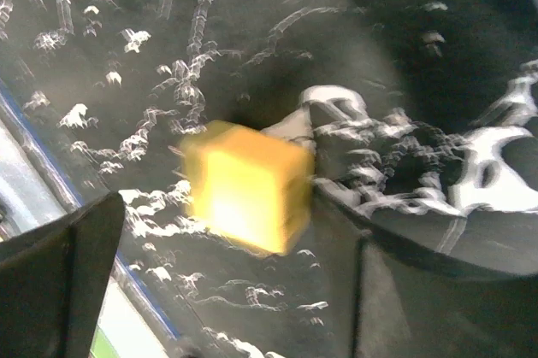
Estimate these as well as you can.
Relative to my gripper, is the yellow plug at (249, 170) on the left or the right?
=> Right
